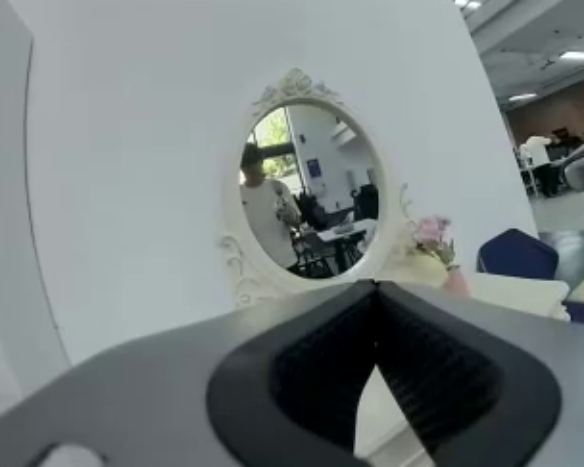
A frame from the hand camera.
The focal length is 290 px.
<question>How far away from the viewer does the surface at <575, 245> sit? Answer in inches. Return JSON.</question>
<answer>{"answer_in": 90.8}</answer>
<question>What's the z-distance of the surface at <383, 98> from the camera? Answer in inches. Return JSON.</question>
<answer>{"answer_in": 36.9}</answer>
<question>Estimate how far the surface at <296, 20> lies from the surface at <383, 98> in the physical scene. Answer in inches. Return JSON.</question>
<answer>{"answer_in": 17.1}</answer>
